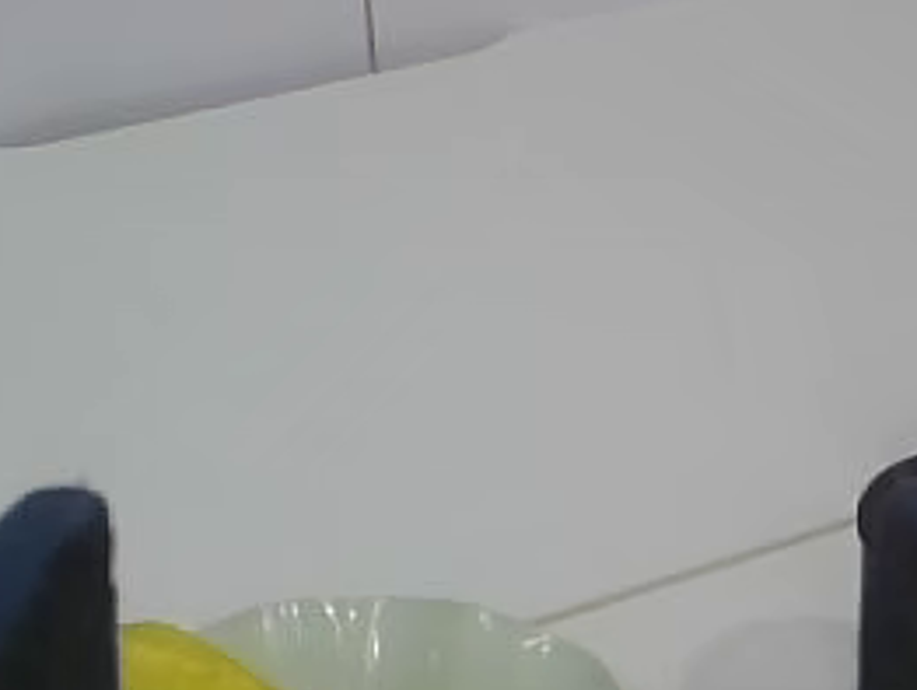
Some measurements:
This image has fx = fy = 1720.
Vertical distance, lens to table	43.8 centimetres
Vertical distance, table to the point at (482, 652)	4.6 centimetres
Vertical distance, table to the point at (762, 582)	0.0 centimetres
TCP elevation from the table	35.8 centimetres
